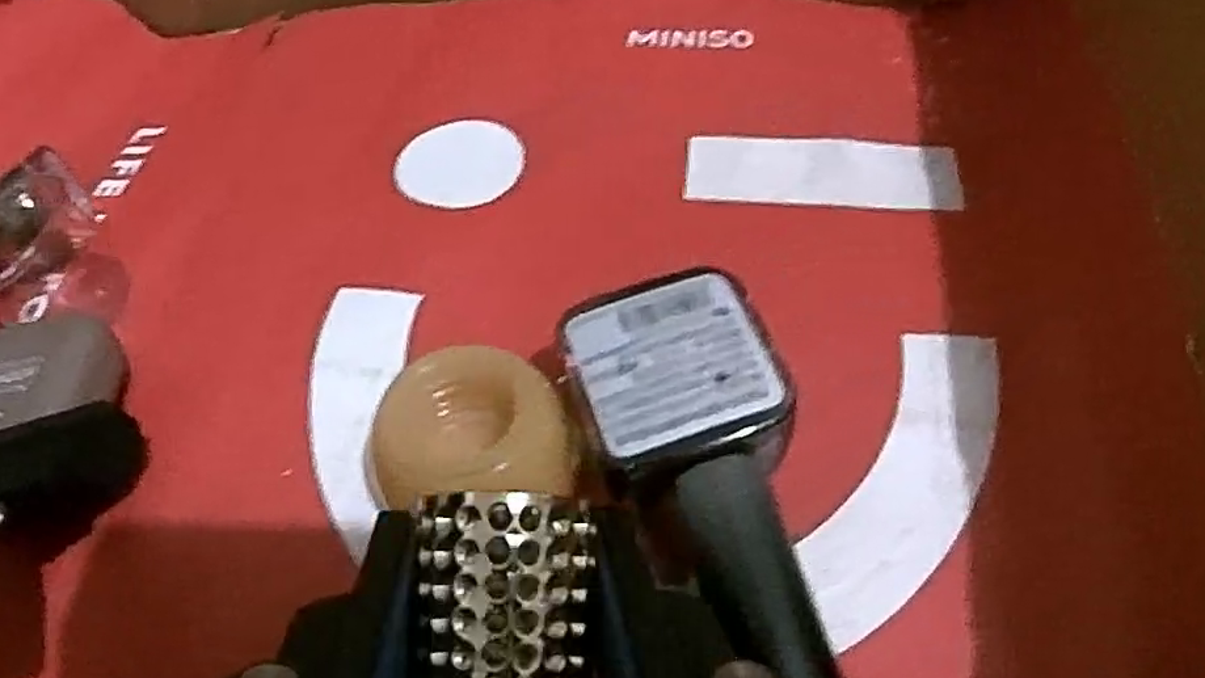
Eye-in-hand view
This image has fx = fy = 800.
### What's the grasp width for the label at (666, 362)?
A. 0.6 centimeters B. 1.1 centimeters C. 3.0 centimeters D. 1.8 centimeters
C. 3.0 centimeters

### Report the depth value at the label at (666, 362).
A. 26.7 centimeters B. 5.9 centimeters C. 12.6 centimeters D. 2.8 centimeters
C. 12.6 centimeters

